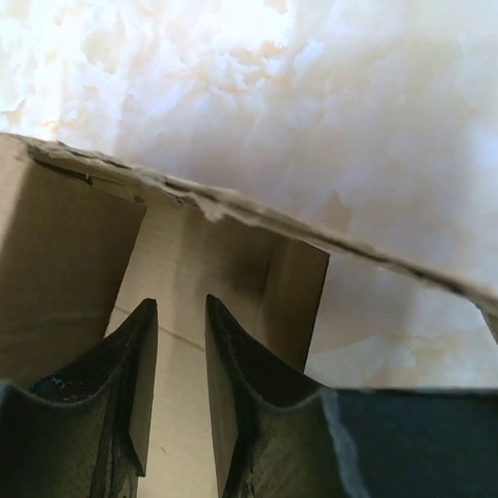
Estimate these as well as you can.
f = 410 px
> gripper to the box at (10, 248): go left or go right?
A) right
B) left
B
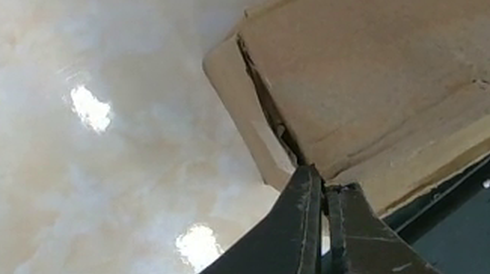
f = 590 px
> gripper to the cardboard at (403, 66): go left or go right?
A) right
B) left
A
